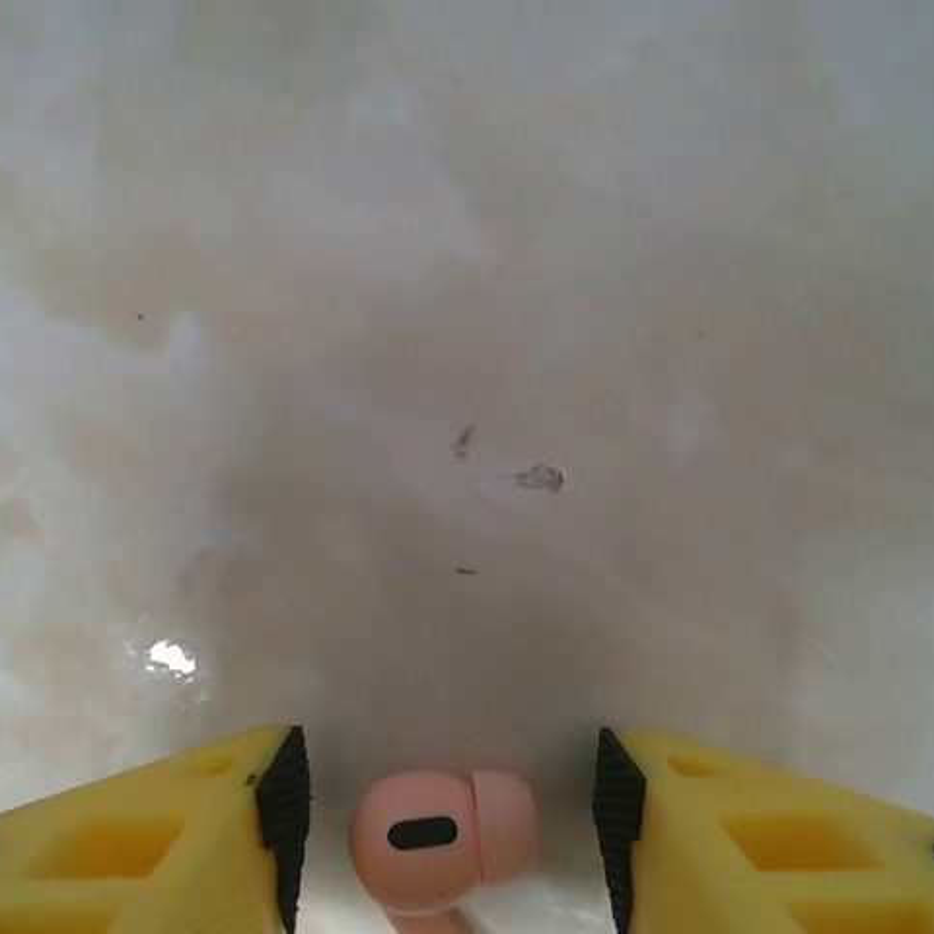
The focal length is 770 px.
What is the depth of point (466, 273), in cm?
8.4
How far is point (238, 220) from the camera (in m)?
0.09
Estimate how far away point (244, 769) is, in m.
0.08
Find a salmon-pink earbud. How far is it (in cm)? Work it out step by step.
Location: (434, 843)
Edge pixels: (351, 853), (538, 853)
Span in the image = 538 − 351 = 187 px
Real span ≈ 2.1 cm
Distance = focal length × real span ÷ span in the image = 770 × 2.1 ÷ 187 = 8.6 cm
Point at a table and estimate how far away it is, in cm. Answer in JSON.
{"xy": [450, 292], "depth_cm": 8.5}
